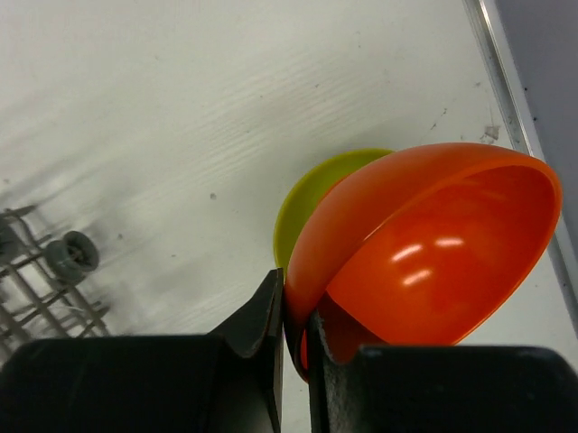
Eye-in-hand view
Question: Quick one: depth of point (151, 225) (centimetres)? Leave out the unit.
Answer: 25.8

Question: Distance between point (151, 225) and point (89, 68) please
Answer in centimetres. Leave out the unit.
Answer: 11.0

Question: Which of point (333, 210) and point (61, 297) is the camera farther from?
Answer: point (61, 297)

Question: I'd like the distance from the camera to point (233, 122). Answer in centimetres. Leave out the unit.
Answer: 24.2

Question: From point (333, 210), how far is point (233, 122) (centimetres)? Leave out the unit.
Answer: 16.0

Question: What's the camera depth reading for point (89, 68) (centimetres)? Leave out the unit.
Answer: 22.8

Question: What's the 3D distance point (61, 297) to point (24, 172) (centimetres)? Leave out the unit.
Answer: 9.2

Question: Quick one: depth of point (35, 105) (centimetres)? Leave out the unit.
Answer: 23.2

